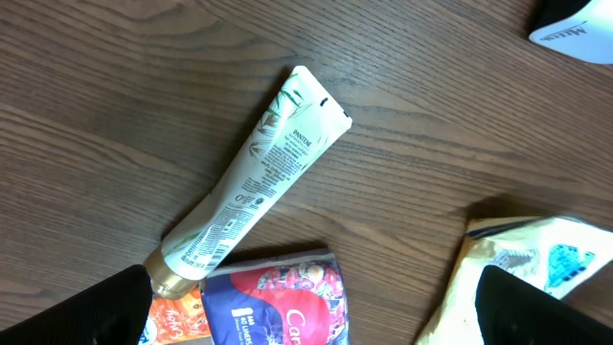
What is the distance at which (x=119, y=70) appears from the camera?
24.2 cm

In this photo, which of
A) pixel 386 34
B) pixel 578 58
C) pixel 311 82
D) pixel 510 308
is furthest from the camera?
pixel 578 58

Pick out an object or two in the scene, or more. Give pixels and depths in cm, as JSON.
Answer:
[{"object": "red pouch", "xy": [278, 301], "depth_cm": 25.4}, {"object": "small orange packet", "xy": [177, 317], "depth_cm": 28.1}, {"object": "white tube", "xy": [254, 181], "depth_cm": 23.4}]

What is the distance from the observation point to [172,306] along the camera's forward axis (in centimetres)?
27.8

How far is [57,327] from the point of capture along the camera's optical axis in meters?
0.06

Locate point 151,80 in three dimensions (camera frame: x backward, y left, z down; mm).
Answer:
(-247, 125, -74)

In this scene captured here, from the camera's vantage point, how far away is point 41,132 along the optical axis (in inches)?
9.81

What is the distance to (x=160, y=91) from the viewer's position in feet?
0.82

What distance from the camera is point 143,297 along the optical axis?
9.2 centimetres

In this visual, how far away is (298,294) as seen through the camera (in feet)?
0.84

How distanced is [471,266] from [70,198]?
1.239 feet

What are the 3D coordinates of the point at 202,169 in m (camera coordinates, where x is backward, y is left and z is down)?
(-0.273, 0.092, -0.004)

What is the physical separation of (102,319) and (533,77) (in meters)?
0.35

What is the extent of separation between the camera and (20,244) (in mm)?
274

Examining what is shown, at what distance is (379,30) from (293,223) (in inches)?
7.32

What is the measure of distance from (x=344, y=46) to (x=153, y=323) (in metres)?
0.30

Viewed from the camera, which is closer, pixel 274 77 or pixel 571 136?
pixel 274 77

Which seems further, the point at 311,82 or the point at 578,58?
the point at 578,58
